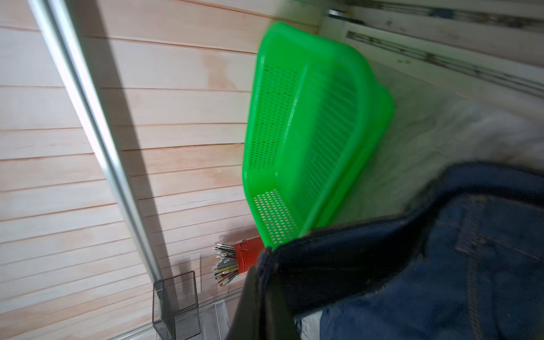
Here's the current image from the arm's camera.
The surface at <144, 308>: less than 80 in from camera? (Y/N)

Y.

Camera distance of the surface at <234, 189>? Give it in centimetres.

Approximately 56.0 cm.

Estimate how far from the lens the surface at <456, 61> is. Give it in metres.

0.195 m.

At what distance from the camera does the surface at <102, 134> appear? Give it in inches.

It's roughly 12.0 in from the lens.

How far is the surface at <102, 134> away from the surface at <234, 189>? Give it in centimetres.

Around 33.0 cm.

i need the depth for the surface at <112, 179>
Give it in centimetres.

The camera is 35.4 cm from the surface at <112, 179>.

